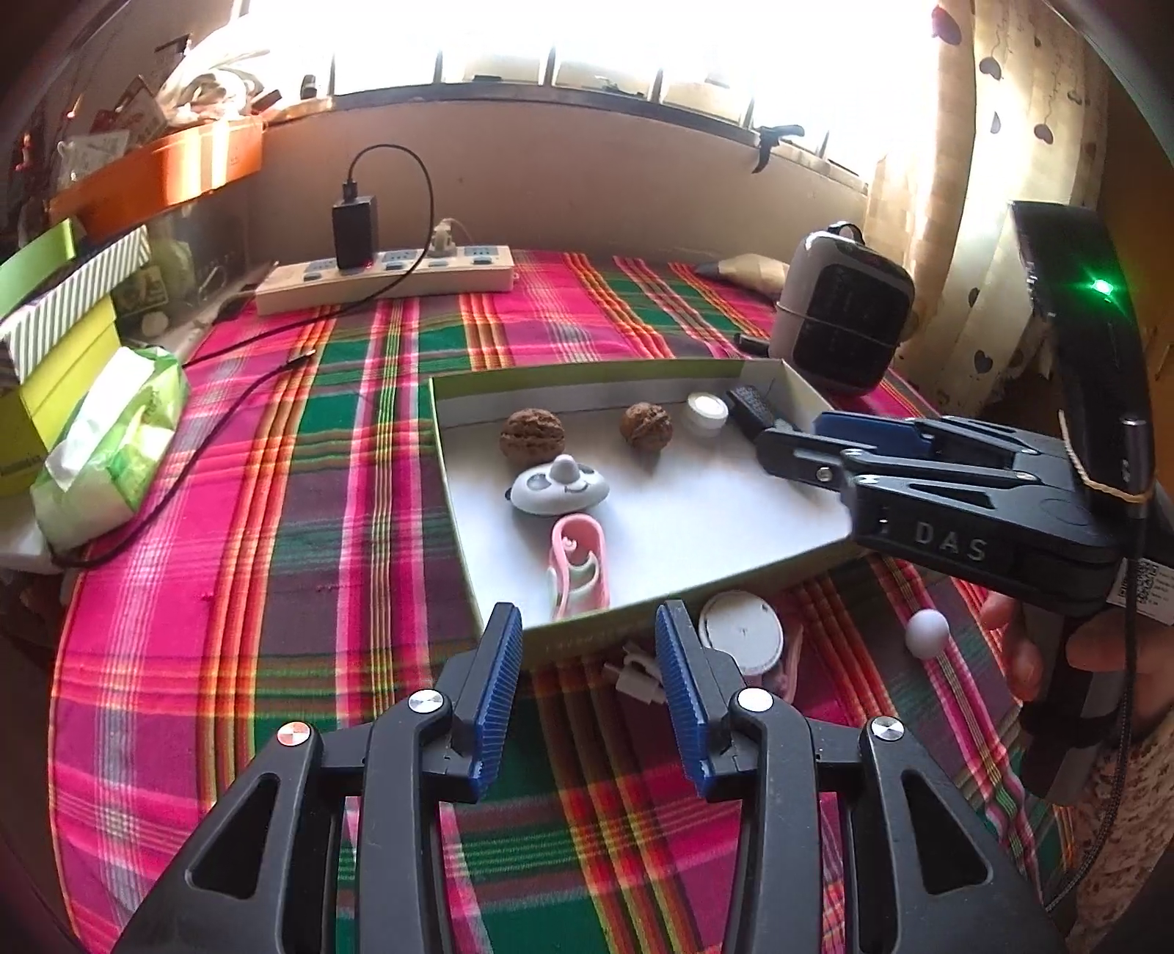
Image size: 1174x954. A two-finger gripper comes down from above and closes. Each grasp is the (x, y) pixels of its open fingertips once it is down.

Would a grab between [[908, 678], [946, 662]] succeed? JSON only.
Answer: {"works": false, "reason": "slips"}

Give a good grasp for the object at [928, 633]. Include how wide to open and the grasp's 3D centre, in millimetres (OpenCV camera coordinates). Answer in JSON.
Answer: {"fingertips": [[911, 593], [922, 695]], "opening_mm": 64, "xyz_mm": [173, 74, 188]}

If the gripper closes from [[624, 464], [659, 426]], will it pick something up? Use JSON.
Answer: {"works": true}

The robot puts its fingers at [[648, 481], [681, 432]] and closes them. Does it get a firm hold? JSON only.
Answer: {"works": false, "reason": "slips"}

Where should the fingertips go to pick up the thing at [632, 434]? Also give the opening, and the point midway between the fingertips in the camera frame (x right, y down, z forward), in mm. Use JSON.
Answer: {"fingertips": [[599, 430], [685, 456]], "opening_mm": 50, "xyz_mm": [28, -33, 252]}

